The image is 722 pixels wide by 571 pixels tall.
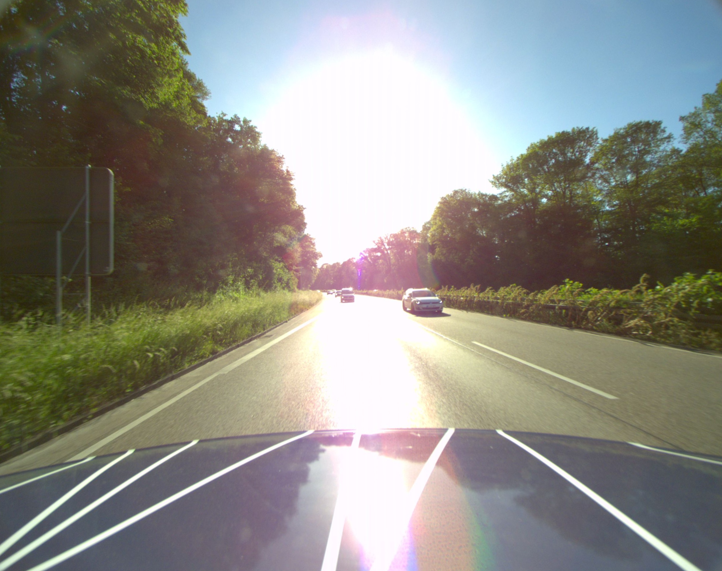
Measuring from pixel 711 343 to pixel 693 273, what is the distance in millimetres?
28648

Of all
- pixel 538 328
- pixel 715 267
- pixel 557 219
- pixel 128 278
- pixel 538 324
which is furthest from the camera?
pixel 557 219

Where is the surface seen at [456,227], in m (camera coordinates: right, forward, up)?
(24.07, 69.19, 14.40)

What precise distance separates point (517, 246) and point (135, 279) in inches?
1952

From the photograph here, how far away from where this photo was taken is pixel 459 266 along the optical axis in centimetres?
6100

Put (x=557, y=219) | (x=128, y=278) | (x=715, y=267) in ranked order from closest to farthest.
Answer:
(x=128, y=278) < (x=715, y=267) < (x=557, y=219)

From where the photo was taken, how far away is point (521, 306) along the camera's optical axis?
12419mm

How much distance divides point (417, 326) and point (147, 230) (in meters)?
11.7

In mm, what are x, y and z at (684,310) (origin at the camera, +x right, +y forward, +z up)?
(7750, 6553, -600)

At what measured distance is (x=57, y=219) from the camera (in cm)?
536

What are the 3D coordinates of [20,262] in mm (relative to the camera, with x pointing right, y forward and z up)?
(-6705, 5353, 441)

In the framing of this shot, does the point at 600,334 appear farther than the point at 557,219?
No

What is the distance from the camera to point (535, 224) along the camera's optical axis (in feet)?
148

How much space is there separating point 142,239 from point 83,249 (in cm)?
627

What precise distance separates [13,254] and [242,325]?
5.22 m

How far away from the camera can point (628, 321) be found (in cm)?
765

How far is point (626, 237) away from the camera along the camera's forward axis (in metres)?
45.7

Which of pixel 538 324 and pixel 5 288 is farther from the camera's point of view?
pixel 538 324

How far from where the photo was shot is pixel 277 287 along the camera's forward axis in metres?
29.7

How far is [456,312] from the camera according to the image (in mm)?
17210

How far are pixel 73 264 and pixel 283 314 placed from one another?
9.90m

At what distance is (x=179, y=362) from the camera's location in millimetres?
5691
